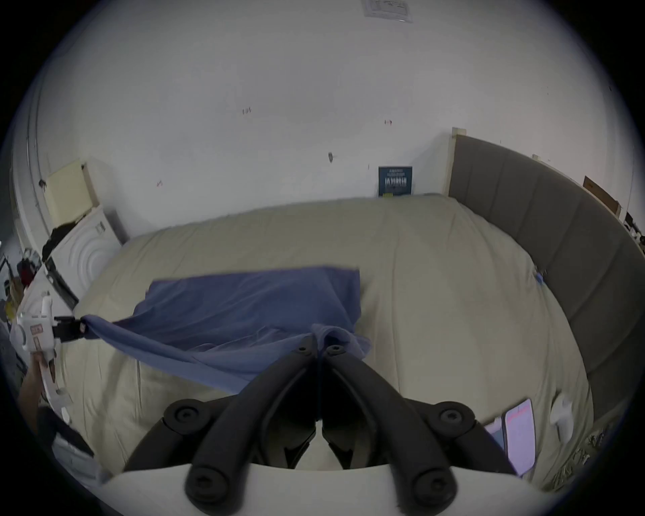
[request] Along the viewing direction, how far away is point (389, 374), in m? Roughly is fine.
[reply] 0.26 m
[request] Work out how far point (193, 180) is from the camera's viewpoint. (Unit: m) Roughly is fine.
[reply] 0.81 m
[request] Can you tell how far point (258, 202) is from the camera, in m? Roughly is fine.
[reply] 0.92 m
[request] Tell me the distance from the viewpoint to point (423, 352). (Unit: m) Roughly is fine.
[reply] 0.27 m
[request] 1 m — is point (346, 178) closer than that to the camera? Write 1 for yes and 0 for no.
[reply] 1
[request] camera to point (215, 251) distance pls
(Unit: m) Roughly is fine.
[reply] 0.60 m
[request] Range to point (388, 121), in m? Roughly is fine.
[reply] 0.68 m
